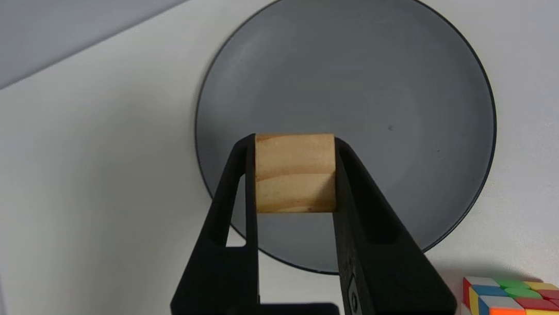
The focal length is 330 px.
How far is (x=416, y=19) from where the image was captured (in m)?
0.27

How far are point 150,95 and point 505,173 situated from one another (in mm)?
308

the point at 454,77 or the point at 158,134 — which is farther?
the point at 158,134

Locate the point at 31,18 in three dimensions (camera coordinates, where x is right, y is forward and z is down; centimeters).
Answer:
(-21.8, 27.4, -12.1)

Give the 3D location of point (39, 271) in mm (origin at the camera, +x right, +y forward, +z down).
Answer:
(-241, 320, 114)

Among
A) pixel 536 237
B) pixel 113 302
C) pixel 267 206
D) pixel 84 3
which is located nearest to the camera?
pixel 267 206

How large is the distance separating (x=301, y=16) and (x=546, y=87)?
0.20 metres

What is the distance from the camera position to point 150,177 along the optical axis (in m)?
0.31

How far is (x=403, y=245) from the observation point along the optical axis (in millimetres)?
78

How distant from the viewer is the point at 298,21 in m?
0.29

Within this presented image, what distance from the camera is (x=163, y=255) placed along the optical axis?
299 millimetres

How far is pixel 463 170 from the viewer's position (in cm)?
24.5

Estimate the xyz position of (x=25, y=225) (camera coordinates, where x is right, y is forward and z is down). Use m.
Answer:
(-0.263, 0.328, 0.071)

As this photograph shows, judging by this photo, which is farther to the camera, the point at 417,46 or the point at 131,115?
the point at 131,115

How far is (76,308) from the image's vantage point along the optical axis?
12.21 inches

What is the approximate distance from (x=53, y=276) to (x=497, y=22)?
456mm

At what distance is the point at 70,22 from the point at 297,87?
0.22 metres

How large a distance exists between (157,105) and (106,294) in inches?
7.26

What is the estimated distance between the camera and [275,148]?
10.7cm

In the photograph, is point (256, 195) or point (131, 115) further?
point (131, 115)

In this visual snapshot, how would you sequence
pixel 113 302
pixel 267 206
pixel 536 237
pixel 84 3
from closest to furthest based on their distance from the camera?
pixel 267 206 → pixel 536 237 → pixel 84 3 → pixel 113 302

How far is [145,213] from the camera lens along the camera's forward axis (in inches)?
12.02

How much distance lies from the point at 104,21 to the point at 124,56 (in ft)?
0.12
